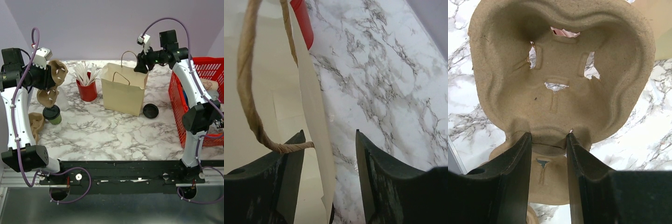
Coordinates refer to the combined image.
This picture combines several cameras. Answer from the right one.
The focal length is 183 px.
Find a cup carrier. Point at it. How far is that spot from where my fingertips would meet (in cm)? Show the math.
Where the fingertips would meet: at (549, 137), depth ~ 14.9 cm
Cup carrier: at (561, 70), depth ~ 15.0 cm
Ahead = object depth - fingertip depth = 15.0 - 14.9 = 0.1 cm
Right of the fingertips ~ 0.9 cm
Down from the fingertips ~ -5.4 cm
Distance = sqrt(ahead**2 + right**2 + down**2) = sqrt(0.1**2 + 0.9**2 + (-5.4)**2) = 5.5 cm
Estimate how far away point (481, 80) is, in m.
0.113
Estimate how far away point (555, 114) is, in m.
0.147
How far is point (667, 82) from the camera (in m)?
0.464
